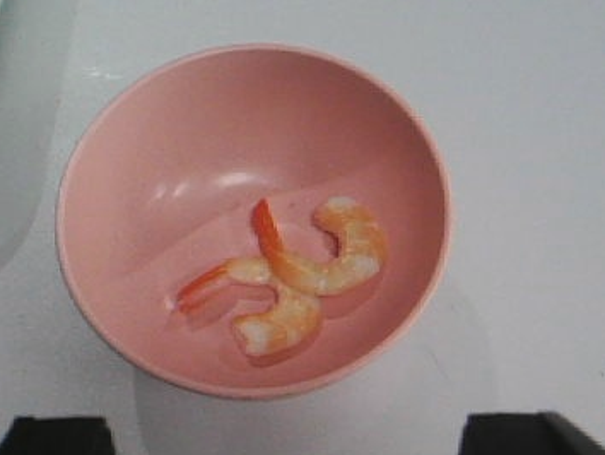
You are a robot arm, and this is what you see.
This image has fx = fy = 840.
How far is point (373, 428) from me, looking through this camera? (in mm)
It's 311 mm away.
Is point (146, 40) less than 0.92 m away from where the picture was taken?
Yes
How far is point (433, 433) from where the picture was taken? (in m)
It's about 0.311 m away.
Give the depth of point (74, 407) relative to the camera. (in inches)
12.4 in or so.
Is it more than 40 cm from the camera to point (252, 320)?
No
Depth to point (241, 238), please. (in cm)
It's about 33.4 cm away.
